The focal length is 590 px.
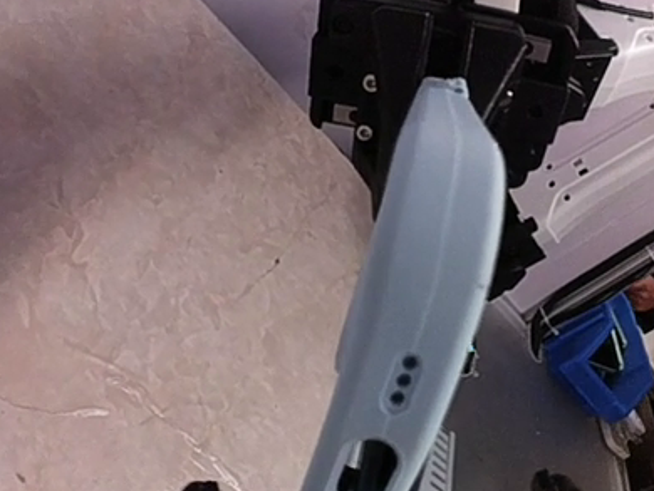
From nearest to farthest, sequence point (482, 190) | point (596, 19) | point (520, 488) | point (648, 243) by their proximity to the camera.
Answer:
point (482, 190)
point (596, 19)
point (520, 488)
point (648, 243)

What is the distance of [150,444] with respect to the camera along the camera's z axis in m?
0.291

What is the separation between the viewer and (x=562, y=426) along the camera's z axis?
715 millimetres

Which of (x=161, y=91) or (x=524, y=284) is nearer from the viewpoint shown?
(x=161, y=91)

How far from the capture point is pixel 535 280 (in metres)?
0.793

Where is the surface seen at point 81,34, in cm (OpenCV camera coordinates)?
(-19.7, -16.4, 42.3)

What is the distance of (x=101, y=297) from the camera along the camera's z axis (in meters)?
0.321

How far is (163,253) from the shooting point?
0.377m

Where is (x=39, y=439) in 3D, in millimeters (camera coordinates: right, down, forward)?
(-135, 92, 246)

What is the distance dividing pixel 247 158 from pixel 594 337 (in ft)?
1.732

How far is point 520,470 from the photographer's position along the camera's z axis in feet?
1.855

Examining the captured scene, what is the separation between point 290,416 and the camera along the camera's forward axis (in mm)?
383

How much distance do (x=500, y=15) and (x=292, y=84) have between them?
1.737ft

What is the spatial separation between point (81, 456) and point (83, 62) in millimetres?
288

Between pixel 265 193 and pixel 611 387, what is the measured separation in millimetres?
598

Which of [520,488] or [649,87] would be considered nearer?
[649,87]

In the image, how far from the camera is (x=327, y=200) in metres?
0.584

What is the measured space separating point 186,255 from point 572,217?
0.320 meters

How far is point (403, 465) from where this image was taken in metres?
0.063

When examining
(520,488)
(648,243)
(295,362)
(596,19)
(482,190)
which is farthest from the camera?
(648,243)

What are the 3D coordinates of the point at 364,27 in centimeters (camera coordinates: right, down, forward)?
(1.3, -7.9, 20.6)

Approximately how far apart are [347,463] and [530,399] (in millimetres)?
683
